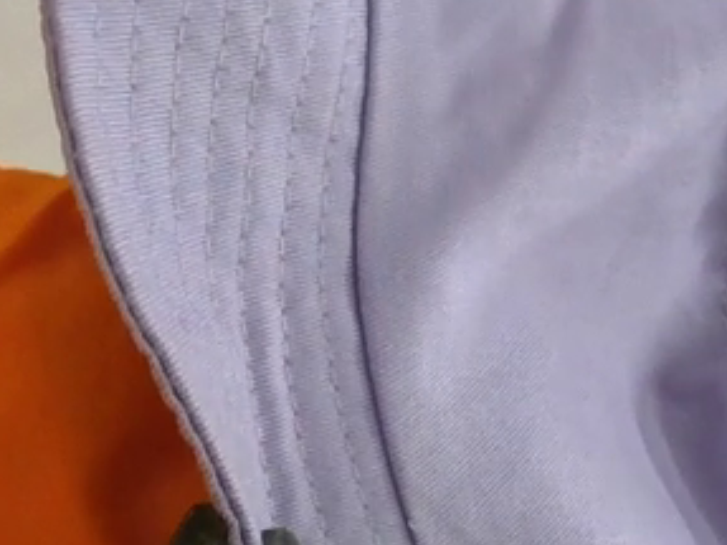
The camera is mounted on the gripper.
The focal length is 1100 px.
pixel [659, 396] z-depth (millimeters): 230
pixel [525, 67] z-depth (millimeters): 205
deeper of pixel [155, 36] and pixel [464, 424]: pixel [464, 424]
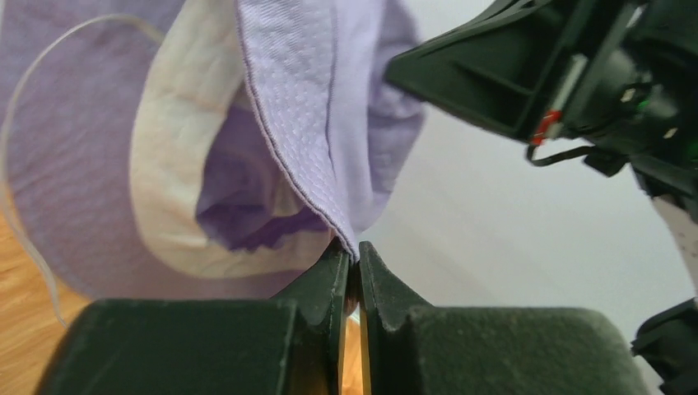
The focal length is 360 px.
pixel [224, 79] z-depth (millimeters): 161
pixel [188, 102] z-depth (millimeters): 163
deeper of pixel [616, 164] and pixel [388, 72]: pixel [616, 164]
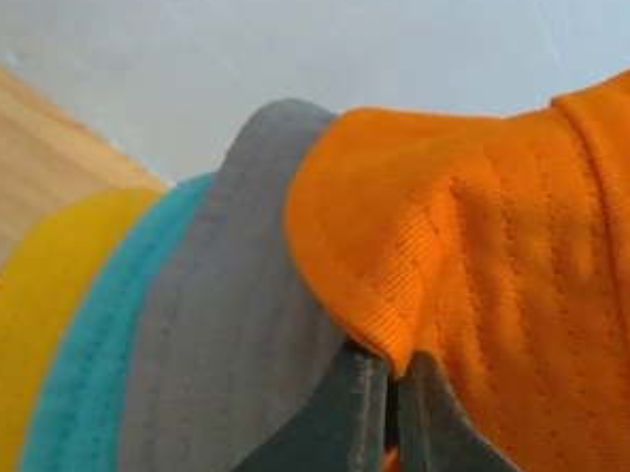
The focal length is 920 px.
pixel [622, 62] z-depth (millimeters): 541
pixel [390, 41] z-depth (millimeters): 480
deeper of pixel [175, 49] and pixel [275, 388]: pixel [175, 49]
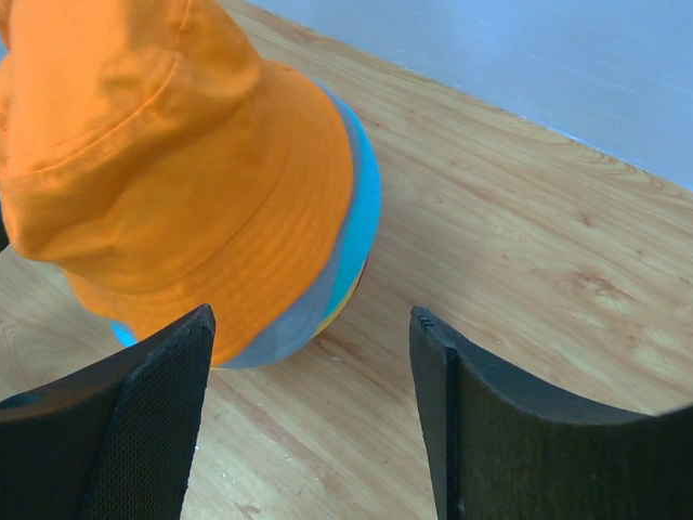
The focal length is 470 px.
pixel [644, 137] z-depth (millimeters): 470
pixel [655, 334] z-depth (millimeters): 427
deeper of pixel [90, 444] and pixel [382, 416]: pixel [382, 416]
